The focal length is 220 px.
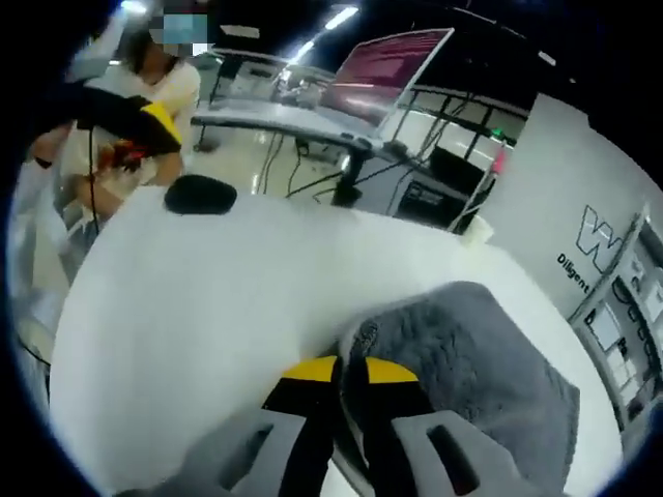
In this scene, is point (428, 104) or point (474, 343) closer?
point (474, 343)

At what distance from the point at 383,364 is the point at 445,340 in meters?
0.13

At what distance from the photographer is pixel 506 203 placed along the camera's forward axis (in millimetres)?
1914

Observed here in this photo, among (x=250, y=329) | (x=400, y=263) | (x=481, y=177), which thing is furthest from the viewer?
(x=481, y=177)

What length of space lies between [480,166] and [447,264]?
331.4cm

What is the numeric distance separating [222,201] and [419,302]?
0.850ft

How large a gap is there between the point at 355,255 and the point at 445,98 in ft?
14.81

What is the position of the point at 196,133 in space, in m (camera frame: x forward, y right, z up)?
(2.129, -2.011, 1.704)

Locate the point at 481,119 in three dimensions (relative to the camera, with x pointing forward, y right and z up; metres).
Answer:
(2.511, 2.237, 2.246)

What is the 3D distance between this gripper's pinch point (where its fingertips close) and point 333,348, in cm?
4.5

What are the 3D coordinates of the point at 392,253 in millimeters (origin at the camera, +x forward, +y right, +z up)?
(325, 73, 7)

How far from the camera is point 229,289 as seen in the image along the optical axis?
167 millimetres

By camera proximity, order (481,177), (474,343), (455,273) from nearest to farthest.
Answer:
(474,343) → (455,273) → (481,177)

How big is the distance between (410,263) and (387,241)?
0.178 feet

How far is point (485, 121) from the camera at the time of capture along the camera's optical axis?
96.57 inches

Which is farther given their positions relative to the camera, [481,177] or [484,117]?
[484,117]

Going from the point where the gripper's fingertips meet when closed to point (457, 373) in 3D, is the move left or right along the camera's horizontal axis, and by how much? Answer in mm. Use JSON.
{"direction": "right", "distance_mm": 91}

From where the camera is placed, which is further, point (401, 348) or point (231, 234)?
point (231, 234)

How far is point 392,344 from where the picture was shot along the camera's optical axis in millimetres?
169

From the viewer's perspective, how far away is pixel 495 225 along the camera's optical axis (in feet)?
6.74

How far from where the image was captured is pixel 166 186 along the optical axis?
237 millimetres

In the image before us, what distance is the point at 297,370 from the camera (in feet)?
0.29

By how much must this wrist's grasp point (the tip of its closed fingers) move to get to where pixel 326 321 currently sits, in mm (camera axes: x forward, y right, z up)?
(56, -26, 0)

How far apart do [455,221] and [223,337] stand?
2727 millimetres

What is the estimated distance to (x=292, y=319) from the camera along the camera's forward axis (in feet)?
0.56

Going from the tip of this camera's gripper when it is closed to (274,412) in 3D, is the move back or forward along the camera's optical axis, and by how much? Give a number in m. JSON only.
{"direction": "back", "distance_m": 0.070}

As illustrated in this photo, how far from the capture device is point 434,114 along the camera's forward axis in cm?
331.5
